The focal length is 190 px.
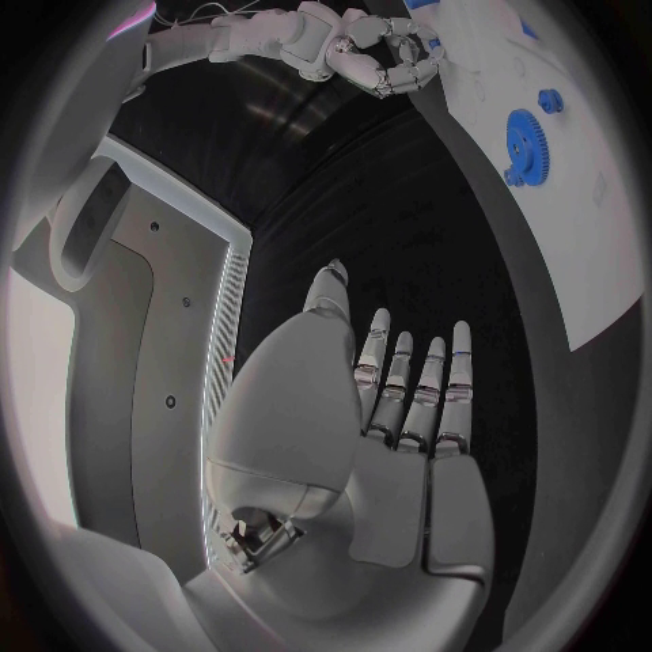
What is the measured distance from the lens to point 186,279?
113.8cm

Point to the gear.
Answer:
(522, 136)

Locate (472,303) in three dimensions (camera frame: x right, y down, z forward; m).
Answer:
(0.410, -0.052, 0.426)

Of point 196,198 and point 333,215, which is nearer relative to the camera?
point 333,215

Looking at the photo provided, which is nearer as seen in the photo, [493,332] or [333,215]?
[493,332]

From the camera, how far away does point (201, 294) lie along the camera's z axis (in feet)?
4.08

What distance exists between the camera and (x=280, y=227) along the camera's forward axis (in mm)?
1300

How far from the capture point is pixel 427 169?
1.900 ft

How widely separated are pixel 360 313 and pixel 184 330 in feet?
3.98

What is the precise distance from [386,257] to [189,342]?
1.33m

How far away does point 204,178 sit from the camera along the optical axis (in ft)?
3.73

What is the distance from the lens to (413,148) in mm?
634

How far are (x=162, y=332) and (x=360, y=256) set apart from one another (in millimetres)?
1281

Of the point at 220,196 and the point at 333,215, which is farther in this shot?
the point at 220,196

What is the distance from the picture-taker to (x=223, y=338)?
4.379 ft

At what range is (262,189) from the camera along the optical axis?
1.29 meters

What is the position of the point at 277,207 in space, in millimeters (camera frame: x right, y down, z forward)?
(-424, -818, 1426)

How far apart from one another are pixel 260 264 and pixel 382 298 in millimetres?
1116
